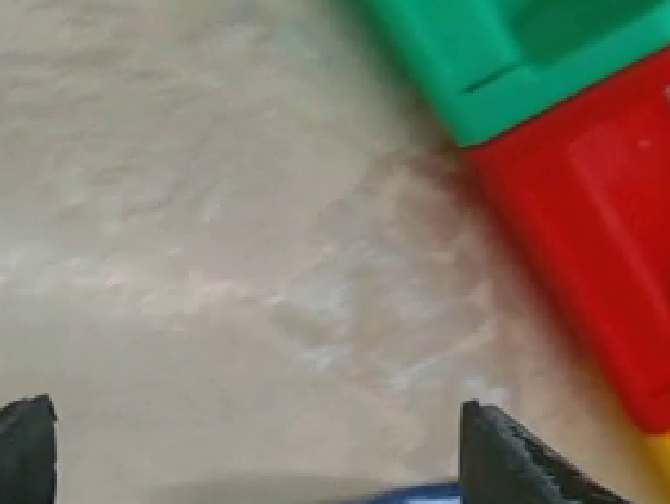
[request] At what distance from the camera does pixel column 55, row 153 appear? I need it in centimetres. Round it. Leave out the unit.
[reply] 26
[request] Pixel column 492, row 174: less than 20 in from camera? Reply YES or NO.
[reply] YES.
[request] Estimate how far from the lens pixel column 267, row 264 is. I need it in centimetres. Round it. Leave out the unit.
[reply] 29
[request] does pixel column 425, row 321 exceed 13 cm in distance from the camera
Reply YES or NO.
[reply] YES.
